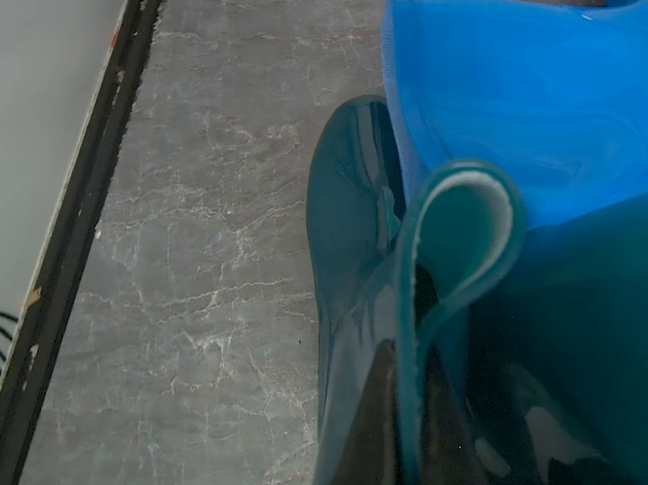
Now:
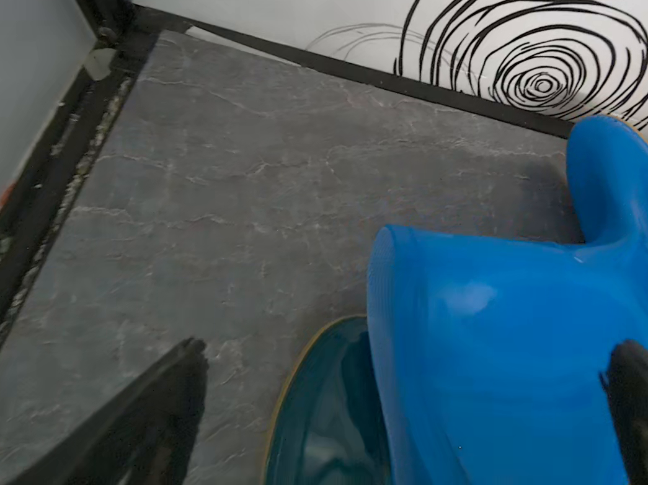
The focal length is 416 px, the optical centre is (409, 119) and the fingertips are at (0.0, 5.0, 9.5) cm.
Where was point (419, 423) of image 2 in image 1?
[408, 123]
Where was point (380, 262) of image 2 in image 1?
[385, 25]
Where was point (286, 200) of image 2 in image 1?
[322, 18]
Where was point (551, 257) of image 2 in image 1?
[557, 15]
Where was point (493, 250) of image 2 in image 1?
[492, 7]
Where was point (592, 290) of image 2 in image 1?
[601, 43]
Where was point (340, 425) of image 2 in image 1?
[361, 158]
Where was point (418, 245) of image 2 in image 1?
[415, 2]
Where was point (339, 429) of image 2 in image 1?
[360, 161]
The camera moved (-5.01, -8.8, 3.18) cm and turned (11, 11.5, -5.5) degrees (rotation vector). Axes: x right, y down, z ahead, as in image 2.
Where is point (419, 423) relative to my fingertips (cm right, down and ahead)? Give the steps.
Same point in image 1: (408, 123)
Lens distortion: small, but non-square pixels can throw off triangulation
Depth by eye ≈ 20.0 cm
Right of the camera ≈ 0.5 cm
Down from the camera ≈ 13.7 cm
From the fingertips = (right, down, depth) − fingertips = (0.5, 13.7, 20.0) − (0.0, 5.0, 9.5) = (0.5, 8.7, 10.5) cm
Between the fingers? no
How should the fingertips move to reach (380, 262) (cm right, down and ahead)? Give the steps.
Same point in image 1: (385, 25)
Lens distortion: small, but non-square pixels can throw off triangulation
Depth by eye ≈ 24.5 cm
Right of the camera ≈ -1.7 cm
Down from the camera ≈ 7.9 cm
From the fingertips = (right, down, depth) − fingertips = (-1.7, 7.9, 24.5) − (0.0, 5.0, 9.5) = (-1.7, 2.9, 15.0) cm
Between the fingers? no
